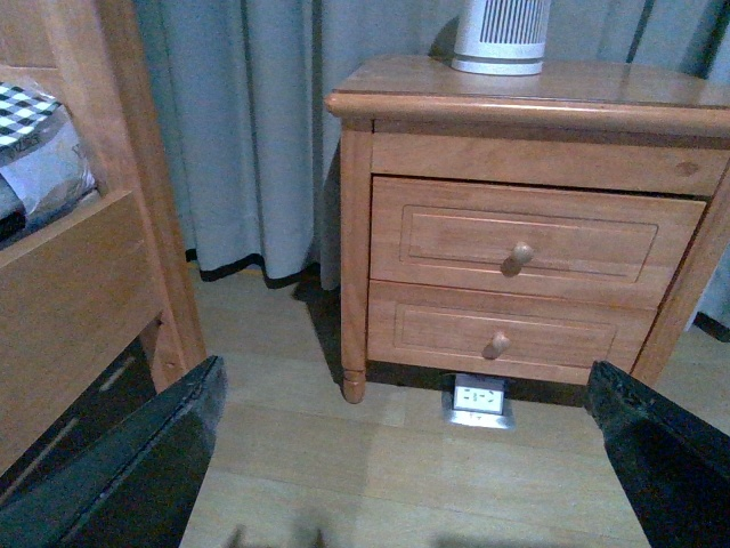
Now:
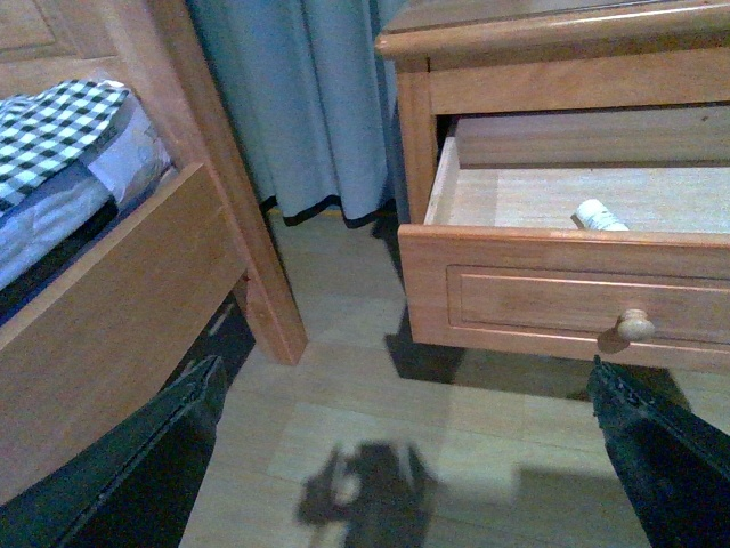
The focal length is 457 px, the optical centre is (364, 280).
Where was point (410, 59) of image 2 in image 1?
[356, 118]
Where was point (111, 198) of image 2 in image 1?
[20, 207]
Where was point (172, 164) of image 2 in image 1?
[96, 188]
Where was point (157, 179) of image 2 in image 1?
[77, 200]
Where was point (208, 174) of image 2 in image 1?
[135, 202]
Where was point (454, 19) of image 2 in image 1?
[400, 89]
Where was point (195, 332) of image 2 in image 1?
[93, 374]
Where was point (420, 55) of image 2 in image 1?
[366, 115]
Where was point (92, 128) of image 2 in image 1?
[13, 131]
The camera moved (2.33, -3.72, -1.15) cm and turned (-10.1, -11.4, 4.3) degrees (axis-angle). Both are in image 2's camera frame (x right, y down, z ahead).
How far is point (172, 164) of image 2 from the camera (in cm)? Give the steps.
Same point in image 1: (96, 188)
Lens distortion: small
With the camera's turn undone = (96, 188) rotated by (10.1, 11.4, -4.3) degrees = (189, 130)
Disparity in y = 130 - 164 = -34 px
Pixels from centre = 130 - 280 = -150 px
Depth = (focal length * move down - pixels from centre * move ahead) / disparity = (457 * (-3.72) - (-150) * (-1.15)) / (-34) = (-1700.04 - 172.5) / (-34) = -1872.54 / (-34) = 55.1 cm
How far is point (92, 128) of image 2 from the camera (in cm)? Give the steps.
Same point in image 1: (13, 131)
Lens distortion: small
With the camera's turn undone = (13, 131) rotated by (10.1, 11.4, -4.3) degrees = (111, 84)
Disparity in y = 84 - 128 = -44 px
Pixels from centre = 84 - 280 = -196 px
Depth = (focal length * move down - pixels from centre * move ahead) / disparity = (457 * (-3.72) - (-196) * (-1.15)) / (-44) = (-1700.04 - 225.4) / (-44) = -1925.44 / (-44) = 43.8 cm
